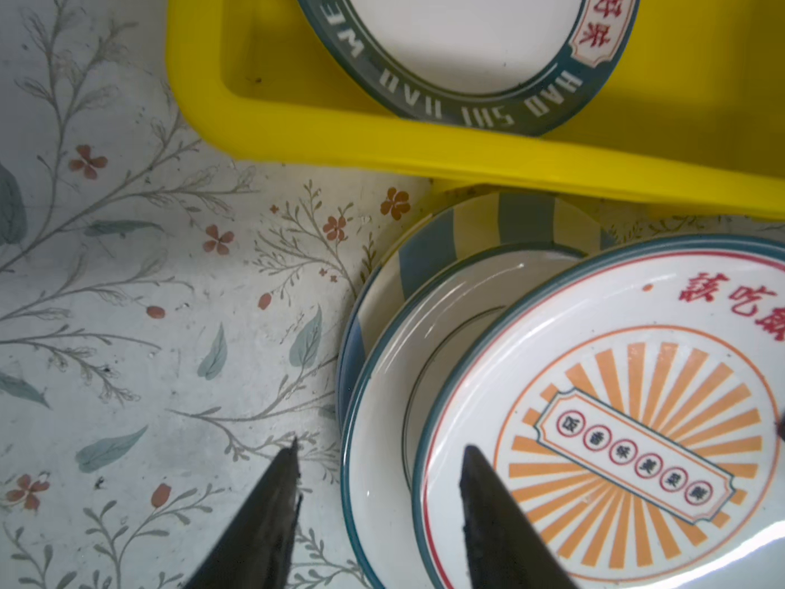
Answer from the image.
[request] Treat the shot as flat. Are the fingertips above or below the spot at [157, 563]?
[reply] above
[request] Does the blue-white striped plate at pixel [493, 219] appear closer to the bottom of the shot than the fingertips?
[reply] no
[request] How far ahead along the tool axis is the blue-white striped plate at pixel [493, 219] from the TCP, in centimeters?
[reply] about 13.2 centimeters
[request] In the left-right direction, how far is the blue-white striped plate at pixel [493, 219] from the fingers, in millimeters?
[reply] 67 millimeters right
